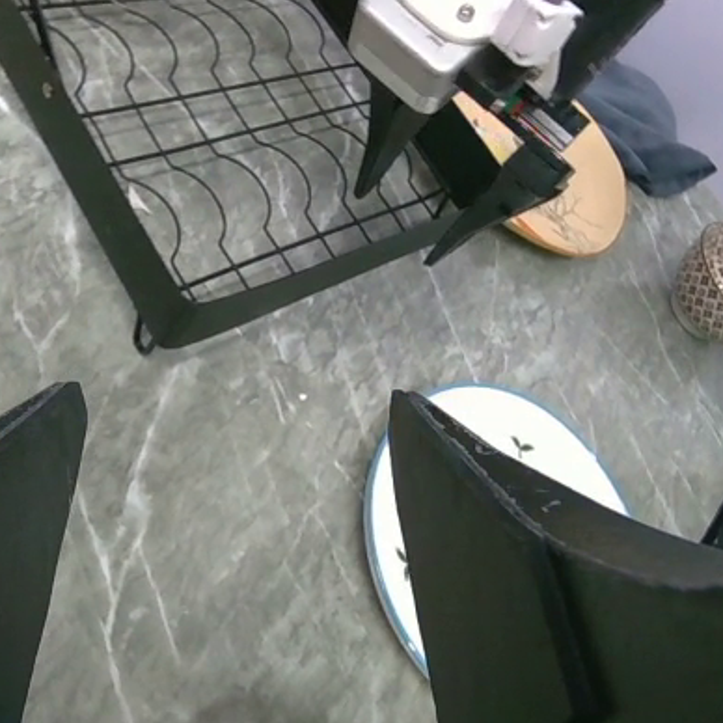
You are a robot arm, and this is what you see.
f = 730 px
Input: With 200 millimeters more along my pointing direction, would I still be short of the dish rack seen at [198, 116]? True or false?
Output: True
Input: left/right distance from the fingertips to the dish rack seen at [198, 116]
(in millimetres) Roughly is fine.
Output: 45 left
